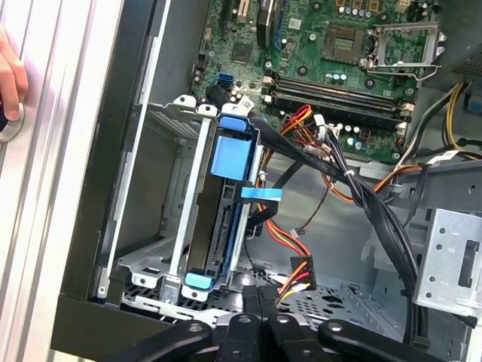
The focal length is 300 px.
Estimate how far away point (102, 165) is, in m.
0.187
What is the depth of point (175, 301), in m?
0.194
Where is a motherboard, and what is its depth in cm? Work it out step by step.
Location: (287, 54)
Opposite edges: (203, 34), (416, 85)
Size in the image = √((416 − 203)² + (85 − 34)²) = 219 px
Actual size ≈ 24.4 cm
Distance from the camera = focal length × actual size / size in the image = 300 × 24.4 / 219 = 33.4 cm
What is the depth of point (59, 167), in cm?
37.6
